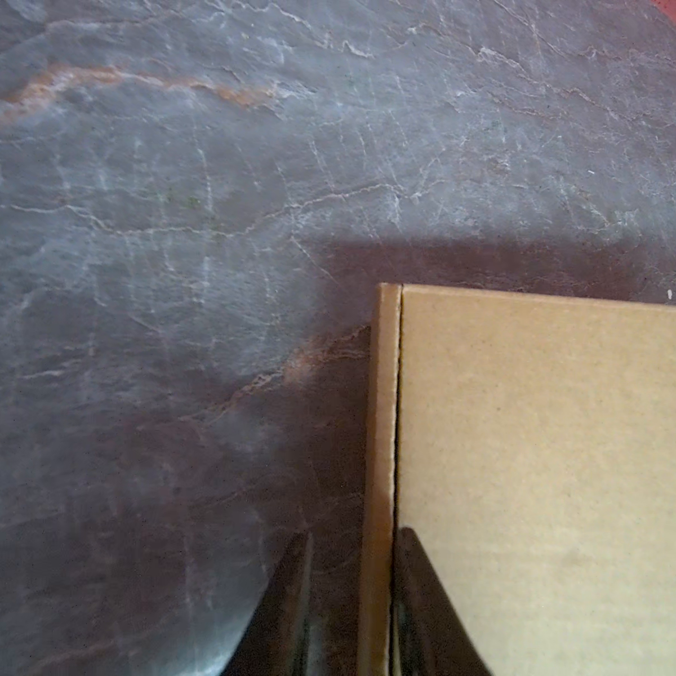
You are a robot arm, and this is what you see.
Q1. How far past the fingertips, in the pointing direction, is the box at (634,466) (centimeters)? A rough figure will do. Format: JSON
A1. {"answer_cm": 3}

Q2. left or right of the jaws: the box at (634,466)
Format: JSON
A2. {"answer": "right"}

